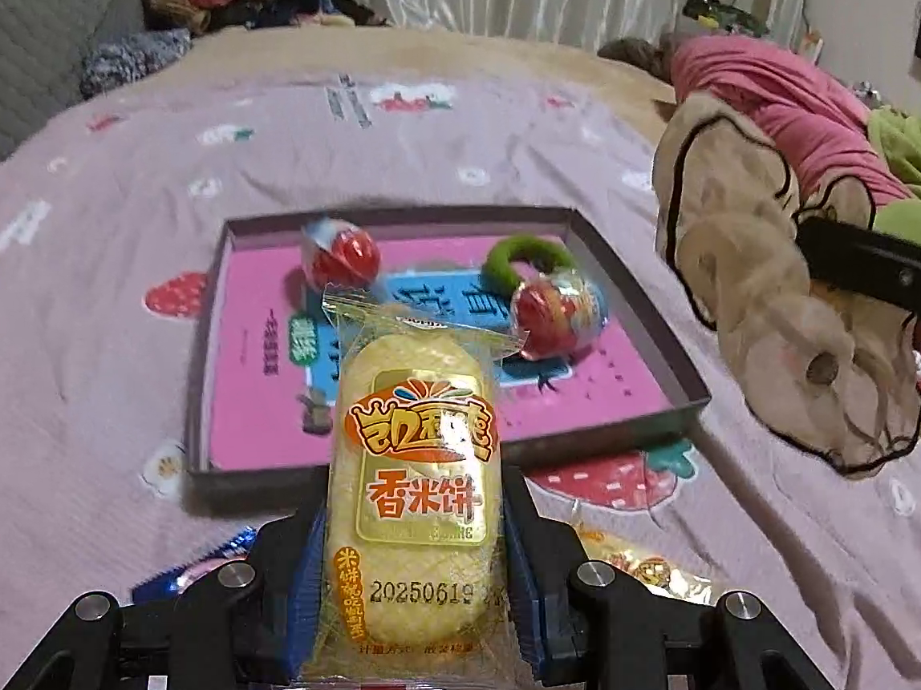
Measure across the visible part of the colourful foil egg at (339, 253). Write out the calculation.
Actual size: about 5.2 cm
Edge pixels: (302, 256), (378, 250)
Size in pixels = sqrt((378 - 302)^2 + (256 - 250)^2) = 76 px
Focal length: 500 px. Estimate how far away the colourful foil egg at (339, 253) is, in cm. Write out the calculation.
Depth = focal length * actual size / size in pixels = 500 * 5.2 / 76 = 34.2 cm
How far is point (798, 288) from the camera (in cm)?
8.5
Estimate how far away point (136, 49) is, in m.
0.876
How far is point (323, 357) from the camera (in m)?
0.313
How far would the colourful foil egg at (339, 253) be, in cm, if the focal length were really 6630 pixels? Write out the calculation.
Depth = focal length * actual size / size in pixels = 6630 * 5.2 / 76 = 453.6 cm
